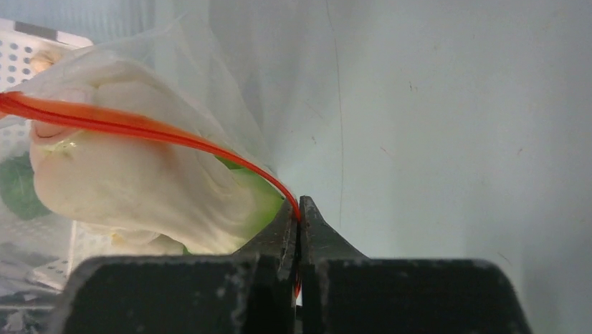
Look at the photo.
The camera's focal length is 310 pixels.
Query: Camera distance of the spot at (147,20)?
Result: 15.7 in
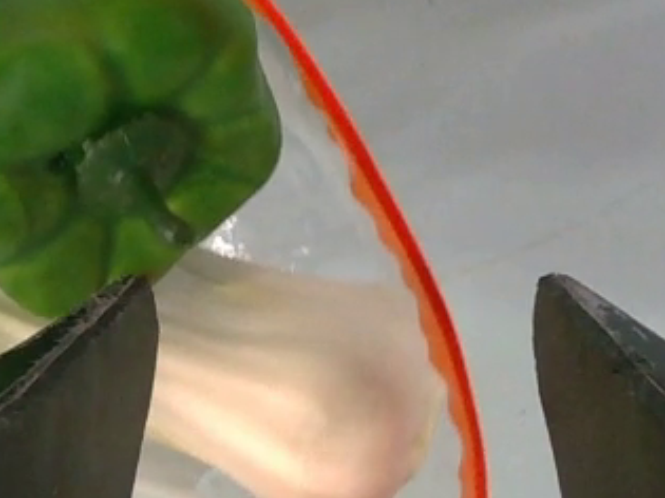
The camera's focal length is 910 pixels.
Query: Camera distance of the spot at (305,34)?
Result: 15.4 in
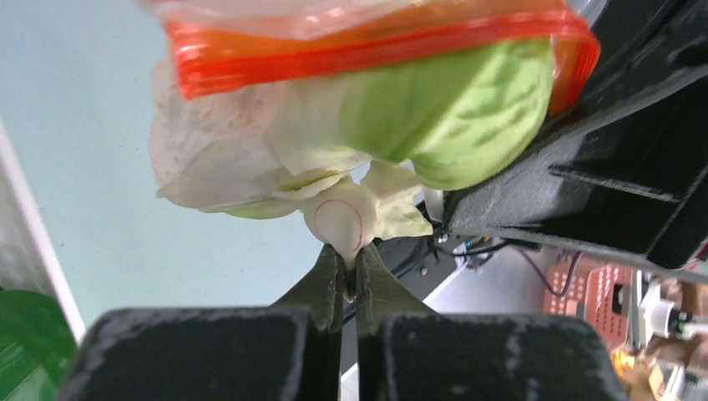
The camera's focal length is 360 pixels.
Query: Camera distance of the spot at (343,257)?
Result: 4.6 in
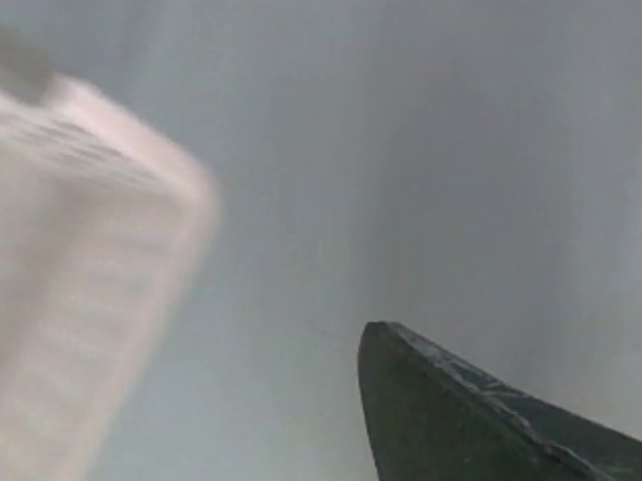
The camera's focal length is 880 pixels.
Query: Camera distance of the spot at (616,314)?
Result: 20.7 in
